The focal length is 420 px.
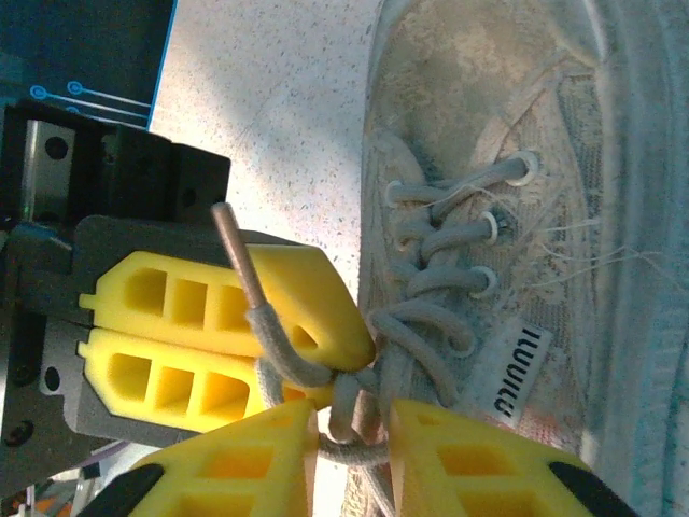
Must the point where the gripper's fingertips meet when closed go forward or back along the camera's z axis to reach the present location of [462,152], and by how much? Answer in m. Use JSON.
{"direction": "forward", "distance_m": 0.038}

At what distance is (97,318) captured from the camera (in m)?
0.099

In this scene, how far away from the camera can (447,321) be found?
0.106 m

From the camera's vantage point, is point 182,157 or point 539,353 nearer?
point 539,353

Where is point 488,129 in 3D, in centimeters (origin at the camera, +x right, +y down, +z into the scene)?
(3.8, -3.5, 11.1)

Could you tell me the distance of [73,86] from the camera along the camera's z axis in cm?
57.0

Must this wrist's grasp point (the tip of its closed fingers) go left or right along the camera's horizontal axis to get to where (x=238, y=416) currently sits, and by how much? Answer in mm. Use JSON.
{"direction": "left", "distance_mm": 27}

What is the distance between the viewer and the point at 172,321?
3.75 inches

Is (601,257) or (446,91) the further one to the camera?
(446,91)

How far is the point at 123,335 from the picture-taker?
0.098 metres

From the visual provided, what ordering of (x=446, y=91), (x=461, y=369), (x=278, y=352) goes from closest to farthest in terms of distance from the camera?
(x=278, y=352) < (x=461, y=369) < (x=446, y=91)

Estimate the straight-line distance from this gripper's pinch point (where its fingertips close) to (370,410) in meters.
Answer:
0.006

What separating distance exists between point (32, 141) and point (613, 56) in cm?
14.5

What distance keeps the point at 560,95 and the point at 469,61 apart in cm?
3.5

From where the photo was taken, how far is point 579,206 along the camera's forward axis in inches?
3.82

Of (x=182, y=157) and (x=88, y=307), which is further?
(x=182, y=157)

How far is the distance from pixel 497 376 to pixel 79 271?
10.6 cm

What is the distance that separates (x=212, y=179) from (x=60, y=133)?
4.7 cm

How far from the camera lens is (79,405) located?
0.104 m

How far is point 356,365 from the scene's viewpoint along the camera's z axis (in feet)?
0.316

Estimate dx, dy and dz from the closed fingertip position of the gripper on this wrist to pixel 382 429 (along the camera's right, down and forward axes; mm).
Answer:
(7, 4, 5)

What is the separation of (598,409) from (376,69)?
12.1 cm

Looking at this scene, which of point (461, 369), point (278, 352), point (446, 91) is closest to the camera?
point (278, 352)

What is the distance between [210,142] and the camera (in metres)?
0.401

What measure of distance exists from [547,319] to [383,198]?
0.213 ft

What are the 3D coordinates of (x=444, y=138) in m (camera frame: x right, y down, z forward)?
(0.032, -0.040, 0.136)

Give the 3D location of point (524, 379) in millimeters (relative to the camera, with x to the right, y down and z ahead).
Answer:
(44, 29, 104)
